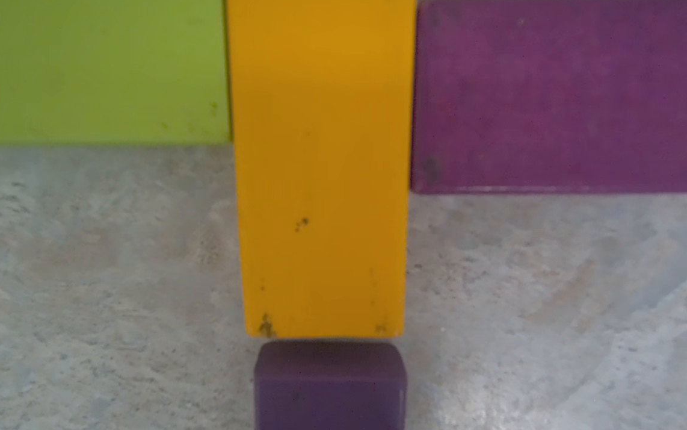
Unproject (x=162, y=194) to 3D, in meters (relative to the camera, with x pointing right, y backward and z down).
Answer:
(-0.037, -0.081, -0.004)

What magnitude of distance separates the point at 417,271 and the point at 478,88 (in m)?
0.04

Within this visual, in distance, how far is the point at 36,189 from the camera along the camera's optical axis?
0.265 ft

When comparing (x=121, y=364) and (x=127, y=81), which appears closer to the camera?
(x=127, y=81)

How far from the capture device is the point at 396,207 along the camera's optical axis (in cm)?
6.7

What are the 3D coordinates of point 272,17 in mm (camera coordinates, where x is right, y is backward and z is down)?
(-11, -64, -28)

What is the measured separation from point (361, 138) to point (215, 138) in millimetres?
24

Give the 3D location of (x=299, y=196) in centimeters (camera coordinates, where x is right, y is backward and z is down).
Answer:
(-0.8, -6.7, -0.3)

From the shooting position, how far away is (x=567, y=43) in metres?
0.07

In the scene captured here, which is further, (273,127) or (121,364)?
(121,364)

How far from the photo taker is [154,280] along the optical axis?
84mm

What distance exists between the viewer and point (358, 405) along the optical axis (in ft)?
0.24

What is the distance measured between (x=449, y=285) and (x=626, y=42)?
0.05 meters

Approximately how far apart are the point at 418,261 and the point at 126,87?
0.06m

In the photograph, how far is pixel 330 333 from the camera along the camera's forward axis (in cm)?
7.0

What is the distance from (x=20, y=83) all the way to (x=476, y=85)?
0.239 ft

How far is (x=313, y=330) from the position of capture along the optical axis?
0.07 meters

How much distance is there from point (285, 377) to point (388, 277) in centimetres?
2.6

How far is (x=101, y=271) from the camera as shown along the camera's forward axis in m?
0.08

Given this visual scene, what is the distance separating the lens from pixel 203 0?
6.3cm
